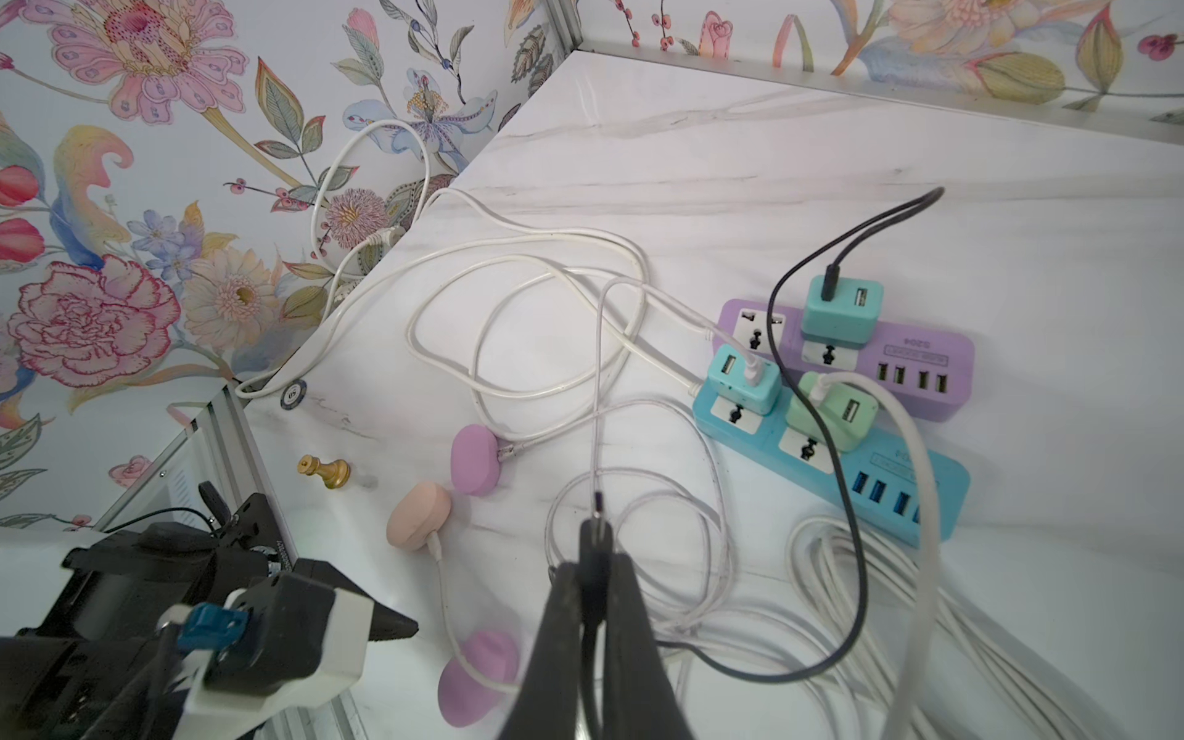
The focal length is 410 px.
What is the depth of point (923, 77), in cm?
41.1
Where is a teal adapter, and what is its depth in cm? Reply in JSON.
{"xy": [839, 308], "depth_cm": 26.0}
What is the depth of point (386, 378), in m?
0.489
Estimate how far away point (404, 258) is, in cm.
57.9
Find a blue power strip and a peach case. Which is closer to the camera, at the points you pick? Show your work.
Blue power strip: at (898, 474), depth ≈ 24.9 cm
Peach case: at (420, 516), depth ≈ 36.7 cm
Depths: 24.9 < 36.7
Answer: blue power strip
